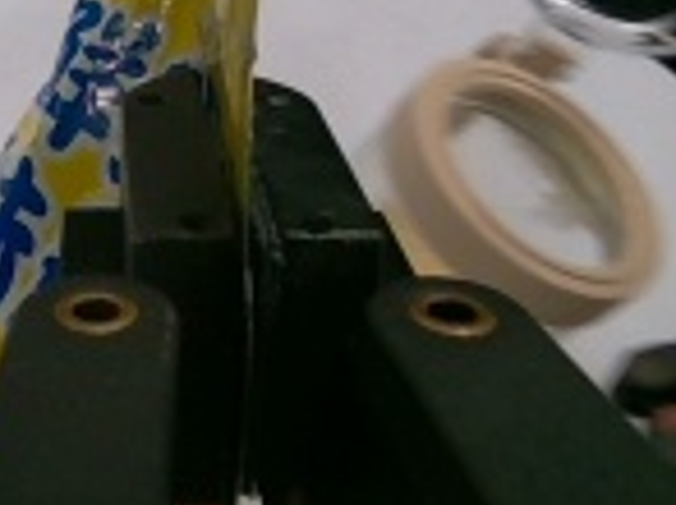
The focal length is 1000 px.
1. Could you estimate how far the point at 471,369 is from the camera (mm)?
72 mm
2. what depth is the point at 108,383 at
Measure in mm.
65 mm
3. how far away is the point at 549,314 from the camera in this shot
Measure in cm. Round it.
28 cm
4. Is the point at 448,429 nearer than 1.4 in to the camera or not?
no
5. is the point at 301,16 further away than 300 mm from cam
yes
